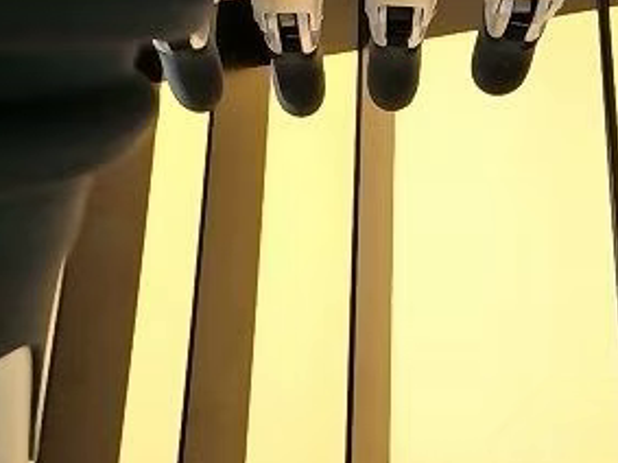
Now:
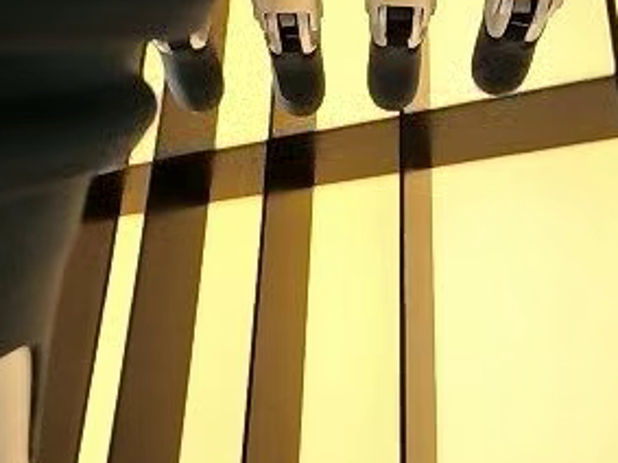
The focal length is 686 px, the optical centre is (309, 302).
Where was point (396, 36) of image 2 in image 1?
on the gripper
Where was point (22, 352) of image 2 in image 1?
on the gripper
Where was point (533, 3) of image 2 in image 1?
on the gripper
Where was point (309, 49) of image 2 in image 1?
on the gripper
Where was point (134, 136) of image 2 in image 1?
on the gripper
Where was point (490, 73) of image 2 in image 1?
on the gripper
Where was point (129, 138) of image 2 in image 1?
on the gripper
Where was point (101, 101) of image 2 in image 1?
on the gripper
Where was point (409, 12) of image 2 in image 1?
on the gripper
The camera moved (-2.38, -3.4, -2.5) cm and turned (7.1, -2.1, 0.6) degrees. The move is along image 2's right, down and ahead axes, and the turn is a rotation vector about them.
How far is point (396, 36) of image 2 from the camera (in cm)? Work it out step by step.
In image 1: it moves with the camera, so can't triangulate
Depth ≈ 16.8 cm
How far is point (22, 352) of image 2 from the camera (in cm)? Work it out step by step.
In image 1: it moves with the camera, so can't triangulate
Depth ≈ 6.0 cm
